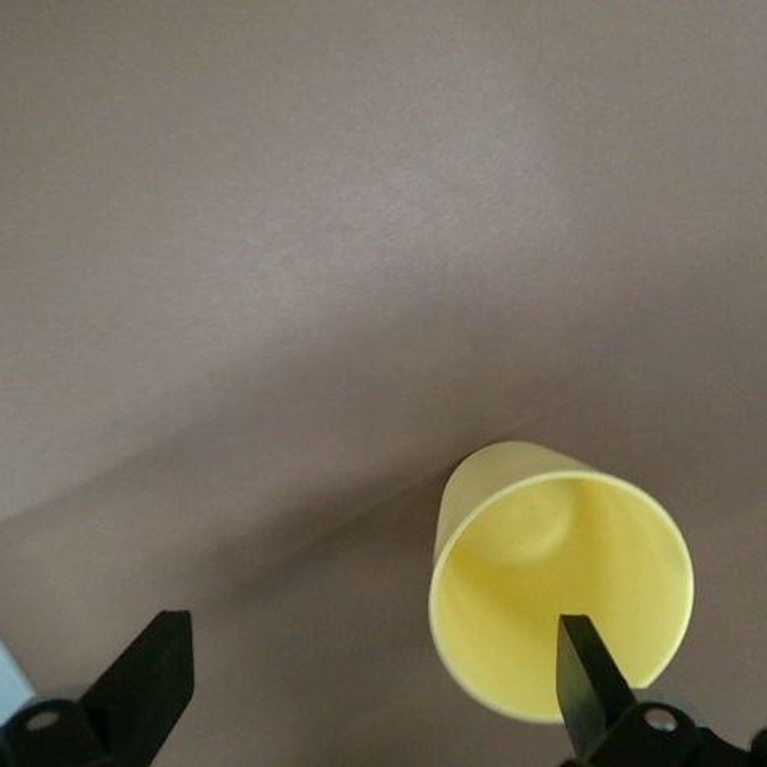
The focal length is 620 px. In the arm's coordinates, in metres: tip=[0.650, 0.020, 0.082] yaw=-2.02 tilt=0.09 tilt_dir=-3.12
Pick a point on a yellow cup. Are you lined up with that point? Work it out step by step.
Yellow cup: at (545, 536)
Where the gripper would land: (382, 503)
Error right in the image ≈ 0.068 m
Error up in the image ≈ -0.016 m
Image right, in the arm's axes = (cos(yaw), sin(yaw)) = (cos(-2.02), sin(-2.02)) = (-0.434, -0.901)
Image up, in the arm's axes = (-sin(yaw), cos(yaw)) = (0.901, -0.434)
Move = error right · image right + error up · image up = 0.068 · (-0.434, -0.901) + (-0.016) · (0.901, -0.434) = (-0.044, -0.054) m
Target = tip + move = (0.650, 0.020) + (-0.044, -0.054) = (0.606, -0.034) m
Length of the move = √((-0.044)² + (-0.054)²) = 0.070 m
Lined up (within 0.02 m)? 0.070 ≥ 0.02, so no
